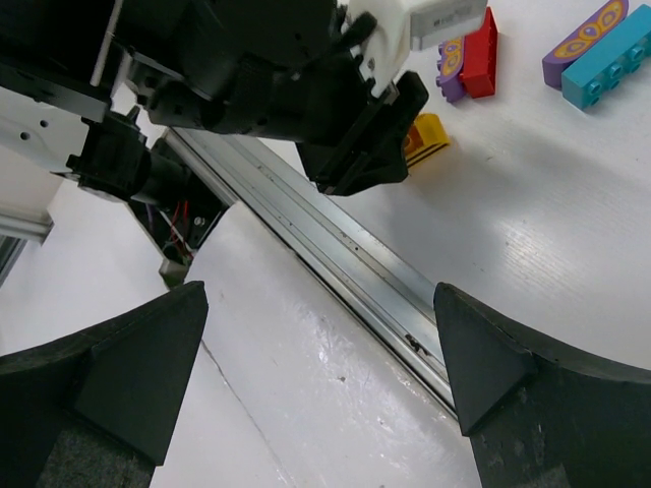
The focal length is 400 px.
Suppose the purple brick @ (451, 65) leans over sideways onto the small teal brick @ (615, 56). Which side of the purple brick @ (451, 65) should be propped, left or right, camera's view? right
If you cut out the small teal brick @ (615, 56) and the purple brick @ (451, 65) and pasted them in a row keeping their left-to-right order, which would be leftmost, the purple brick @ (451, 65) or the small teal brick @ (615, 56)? the purple brick
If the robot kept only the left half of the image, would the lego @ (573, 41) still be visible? no
